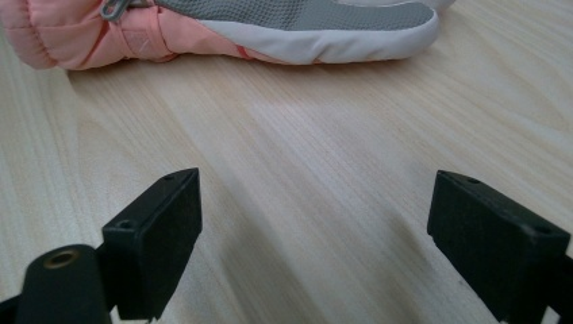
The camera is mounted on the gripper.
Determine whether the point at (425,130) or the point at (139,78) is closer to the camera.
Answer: Between the point at (425,130) and the point at (139,78), the one that comes first in depth is the point at (425,130).
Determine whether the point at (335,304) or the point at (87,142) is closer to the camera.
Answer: Between the point at (335,304) and the point at (87,142), the one that comes first in depth is the point at (335,304).
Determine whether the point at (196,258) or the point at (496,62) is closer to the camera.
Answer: Between the point at (196,258) and the point at (496,62), the one that comes first in depth is the point at (196,258).
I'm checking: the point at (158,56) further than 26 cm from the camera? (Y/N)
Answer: N
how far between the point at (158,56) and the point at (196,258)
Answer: In the real scene, the point at (158,56) and the point at (196,258) are separated by 10 cm, point to point.
